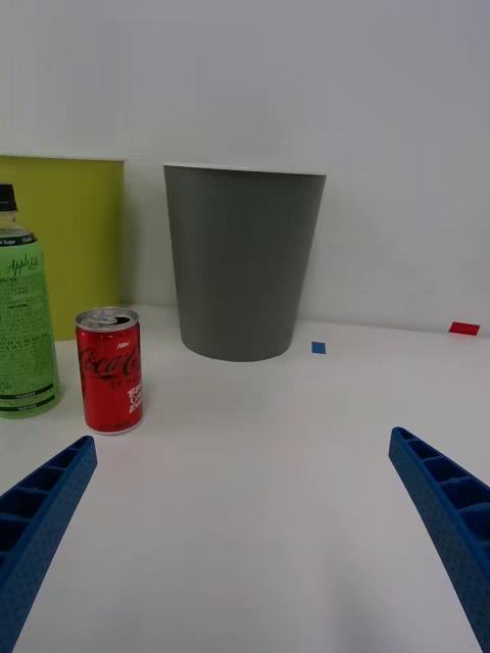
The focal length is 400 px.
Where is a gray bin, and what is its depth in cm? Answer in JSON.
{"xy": [245, 265], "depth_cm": 45.8}
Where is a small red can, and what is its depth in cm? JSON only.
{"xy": [109, 370], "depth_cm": 33.2}
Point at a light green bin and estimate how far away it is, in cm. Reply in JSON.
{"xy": [71, 236], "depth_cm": 48.8}
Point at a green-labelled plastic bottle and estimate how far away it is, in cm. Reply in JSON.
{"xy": [22, 327], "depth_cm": 34.2}
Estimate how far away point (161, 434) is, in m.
0.368
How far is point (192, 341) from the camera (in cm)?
53.1
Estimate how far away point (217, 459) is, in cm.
34.1
